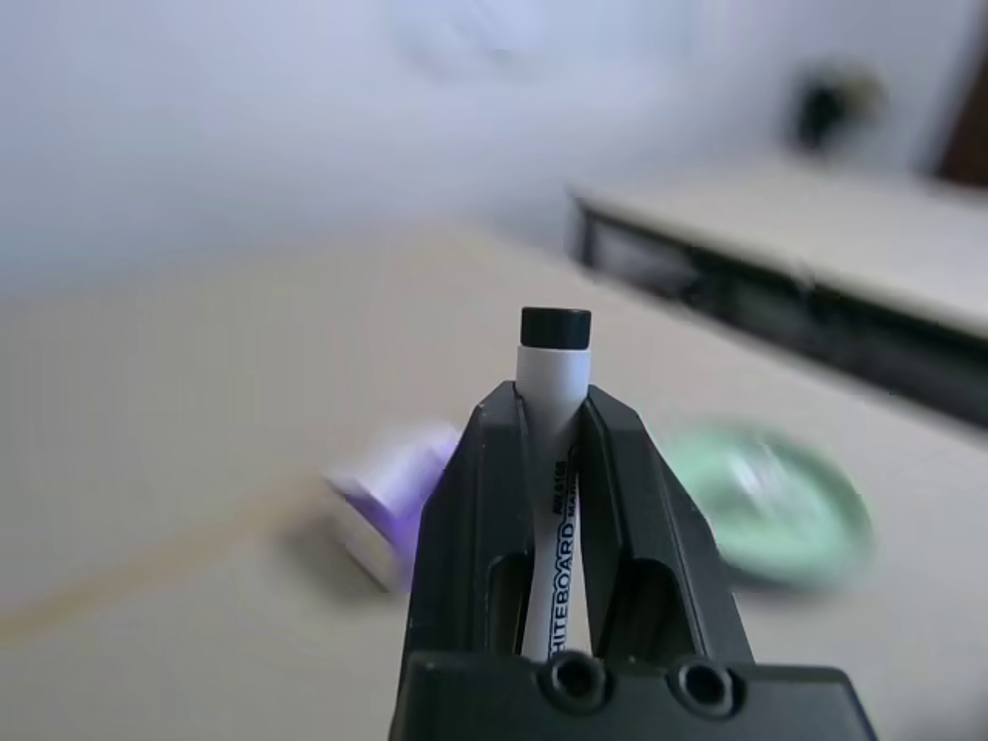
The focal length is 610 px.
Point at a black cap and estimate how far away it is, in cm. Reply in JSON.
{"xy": [556, 328], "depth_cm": 11.7}
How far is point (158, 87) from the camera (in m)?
0.91
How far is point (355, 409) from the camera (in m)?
0.66
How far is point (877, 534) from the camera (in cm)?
57.2
